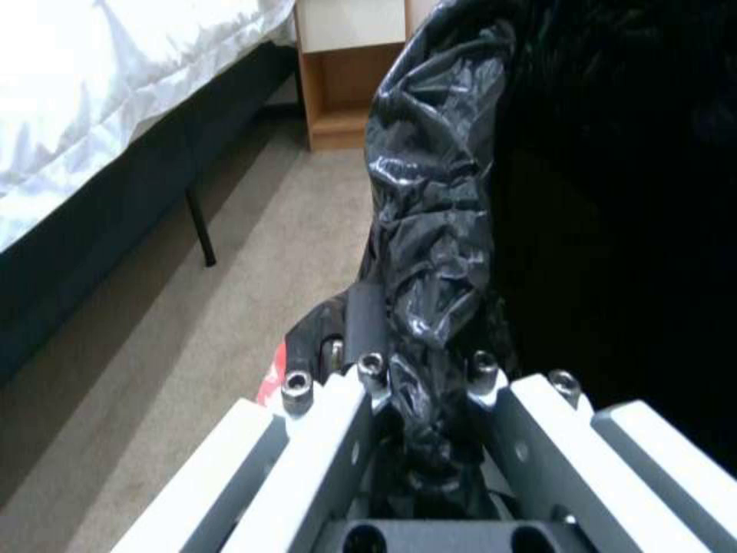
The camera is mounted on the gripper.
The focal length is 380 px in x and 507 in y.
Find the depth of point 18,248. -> 482 millimetres.
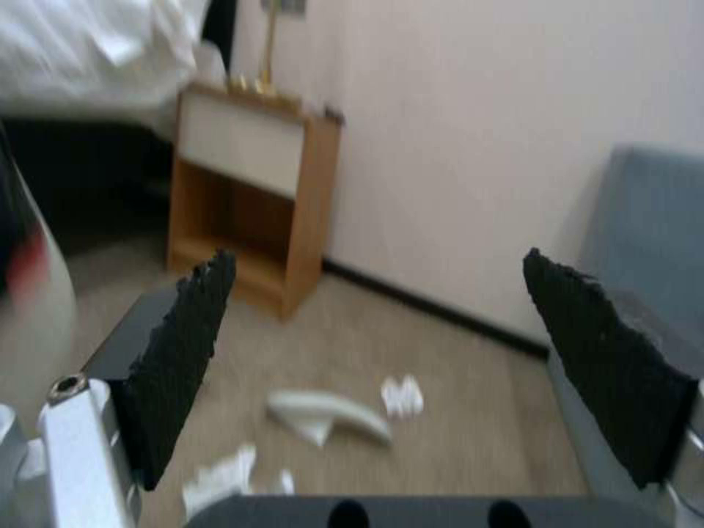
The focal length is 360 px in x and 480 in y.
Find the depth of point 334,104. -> 1262 millimetres.
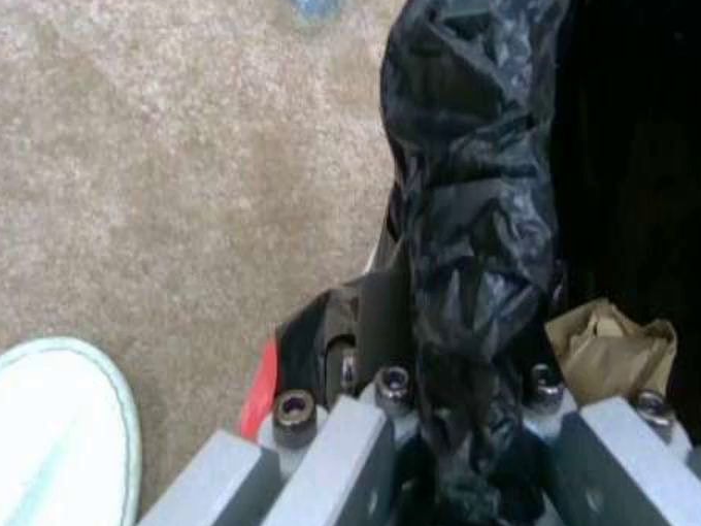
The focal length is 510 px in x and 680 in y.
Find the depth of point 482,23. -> 107 millimetres.
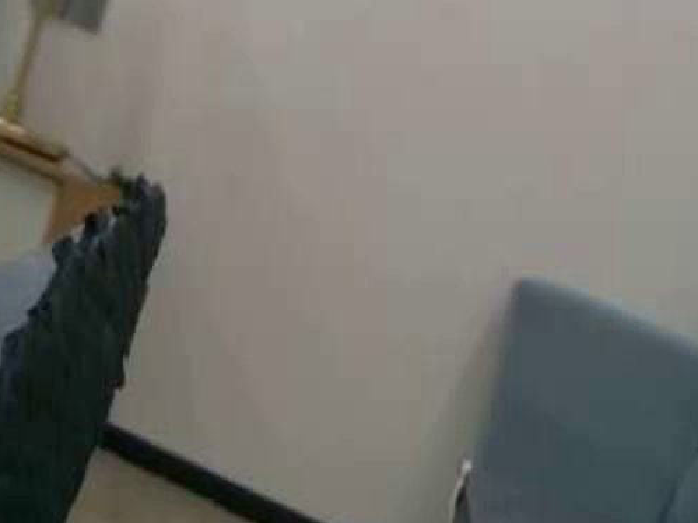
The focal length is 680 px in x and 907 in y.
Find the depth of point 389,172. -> 1522 millimetres.
